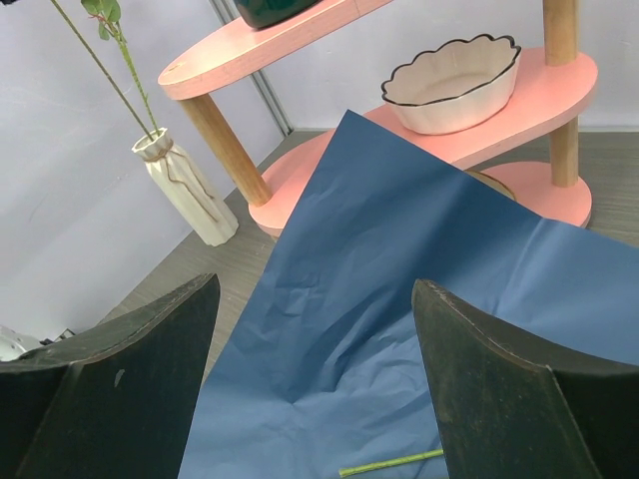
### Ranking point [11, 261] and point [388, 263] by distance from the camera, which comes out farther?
Point [11, 261].

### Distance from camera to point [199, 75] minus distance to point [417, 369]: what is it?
-14.4 cm.

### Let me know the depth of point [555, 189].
50.5 cm.

